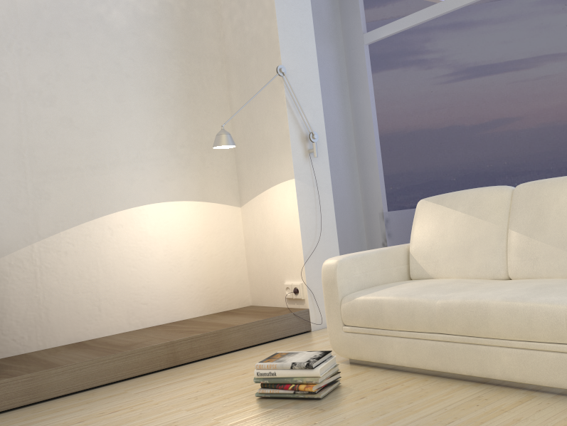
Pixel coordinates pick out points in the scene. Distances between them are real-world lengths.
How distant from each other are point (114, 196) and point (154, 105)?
75 cm

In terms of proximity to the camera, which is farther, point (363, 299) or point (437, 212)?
point (437, 212)

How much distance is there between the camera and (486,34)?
33.7 ft

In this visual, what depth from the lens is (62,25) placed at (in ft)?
14.0

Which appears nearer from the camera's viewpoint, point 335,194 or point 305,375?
point 305,375

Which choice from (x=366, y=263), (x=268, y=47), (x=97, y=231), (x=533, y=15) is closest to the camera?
(x=366, y=263)

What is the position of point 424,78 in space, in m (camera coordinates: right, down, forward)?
(2.36, -2.26, 10.49)

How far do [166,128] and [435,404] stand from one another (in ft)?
9.70

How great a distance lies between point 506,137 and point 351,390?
8.34 m

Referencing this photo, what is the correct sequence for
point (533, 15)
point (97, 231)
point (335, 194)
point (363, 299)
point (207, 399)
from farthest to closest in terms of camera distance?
1. point (533, 15)
2. point (335, 194)
3. point (97, 231)
4. point (363, 299)
5. point (207, 399)

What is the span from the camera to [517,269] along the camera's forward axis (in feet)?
10.3

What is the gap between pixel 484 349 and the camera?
8.80 ft

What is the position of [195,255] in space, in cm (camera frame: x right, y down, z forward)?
(-66, 32, 475)

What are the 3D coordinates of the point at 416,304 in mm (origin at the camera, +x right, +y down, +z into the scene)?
(624, 428, 2954)

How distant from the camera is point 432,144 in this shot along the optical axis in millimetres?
10468

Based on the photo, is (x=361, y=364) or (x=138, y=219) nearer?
(x=361, y=364)

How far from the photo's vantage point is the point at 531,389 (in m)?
2.55

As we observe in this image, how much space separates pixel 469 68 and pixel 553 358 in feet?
28.5

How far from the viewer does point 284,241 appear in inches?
182

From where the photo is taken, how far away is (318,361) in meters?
2.85

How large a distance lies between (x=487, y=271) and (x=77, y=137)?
276 centimetres

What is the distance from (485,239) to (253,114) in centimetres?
217

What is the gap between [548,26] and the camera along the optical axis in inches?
397
